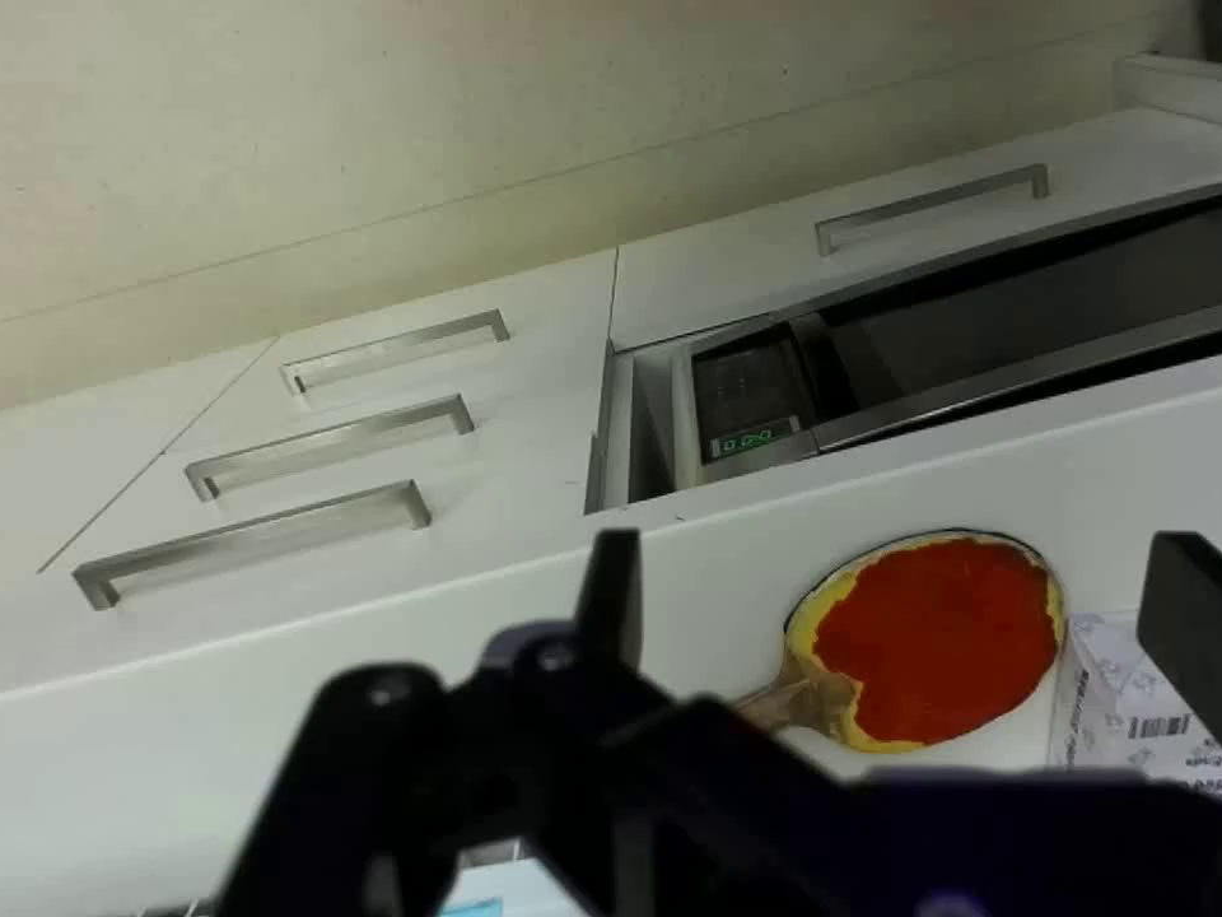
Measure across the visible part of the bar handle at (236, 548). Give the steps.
True size ≈ 23.7 cm
Endpoints: (81, 589), (422, 501)
Apparent size = sqrt((422 - 81)^2 + (589 - 501)^2) = 352 px
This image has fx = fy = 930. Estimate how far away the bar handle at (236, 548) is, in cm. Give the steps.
Depth = focal length * true size / apparent size = 930 * 23.7 / 352 = 62.6 cm
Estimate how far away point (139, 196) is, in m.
1.24
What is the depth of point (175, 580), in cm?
63.5
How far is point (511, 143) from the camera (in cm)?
123.4
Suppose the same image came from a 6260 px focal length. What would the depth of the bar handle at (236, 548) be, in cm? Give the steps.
Depth = focal length * true size / apparent size = 6260 * 23.7 / 352 = 421.5 cm
